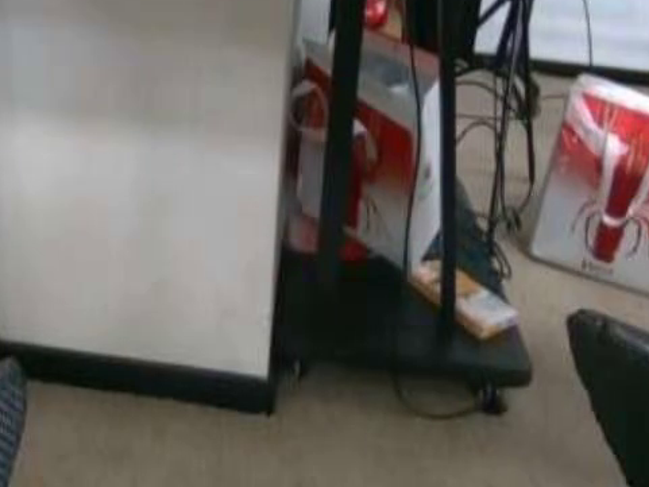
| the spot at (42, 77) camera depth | 86.6 cm |
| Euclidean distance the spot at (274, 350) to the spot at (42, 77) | 46.5 cm |
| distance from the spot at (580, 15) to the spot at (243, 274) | 242.6 cm |
